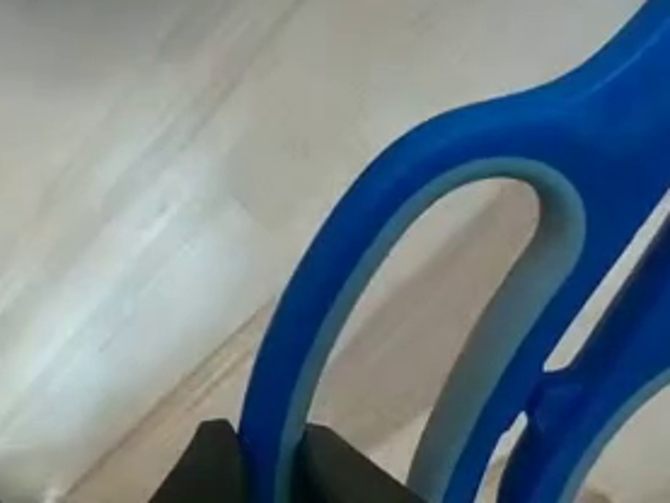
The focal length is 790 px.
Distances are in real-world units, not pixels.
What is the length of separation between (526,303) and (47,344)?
20.2 centimetres

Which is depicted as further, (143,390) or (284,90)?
(143,390)

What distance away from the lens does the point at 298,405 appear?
9.9 cm

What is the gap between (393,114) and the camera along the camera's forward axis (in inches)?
8.97

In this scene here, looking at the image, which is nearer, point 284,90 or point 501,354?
point 501,354

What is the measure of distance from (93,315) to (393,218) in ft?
0.604

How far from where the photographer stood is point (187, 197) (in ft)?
0.788

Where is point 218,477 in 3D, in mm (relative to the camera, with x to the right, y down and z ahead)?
(-13, 24, 82)

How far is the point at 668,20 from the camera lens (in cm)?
10.4

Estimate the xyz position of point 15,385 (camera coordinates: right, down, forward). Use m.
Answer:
(-0.118, 0.049, 0.274)

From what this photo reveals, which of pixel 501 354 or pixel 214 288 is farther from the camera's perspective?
pixel 214 288

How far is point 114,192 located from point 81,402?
86mm

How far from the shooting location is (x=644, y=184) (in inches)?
4.27

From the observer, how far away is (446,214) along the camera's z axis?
0.240 metres

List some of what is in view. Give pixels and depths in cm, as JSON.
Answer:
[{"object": "blue-handled steel scissors", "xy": [603, 349], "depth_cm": 11.2}]

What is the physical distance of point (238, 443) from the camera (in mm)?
93

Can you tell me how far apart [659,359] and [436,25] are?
0.130m

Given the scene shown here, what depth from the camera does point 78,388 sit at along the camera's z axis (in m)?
0.273
